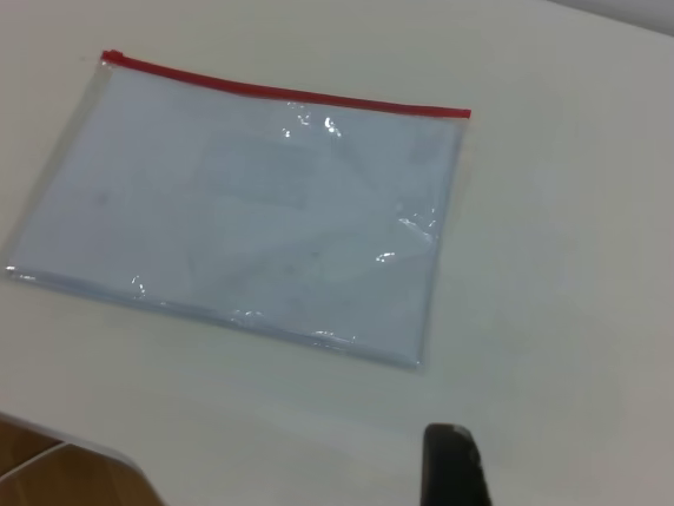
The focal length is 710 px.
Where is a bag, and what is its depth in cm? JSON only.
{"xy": [249, 214], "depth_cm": 55.5}
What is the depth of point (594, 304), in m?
0.536
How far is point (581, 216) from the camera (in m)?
0.578
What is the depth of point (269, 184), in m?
0.571
